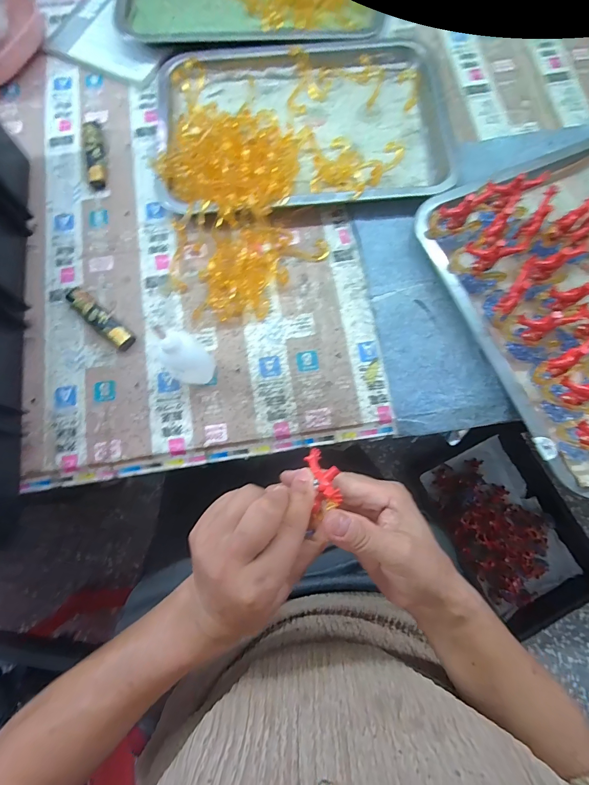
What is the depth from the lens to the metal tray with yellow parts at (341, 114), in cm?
38.8
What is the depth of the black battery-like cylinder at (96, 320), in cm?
35.1
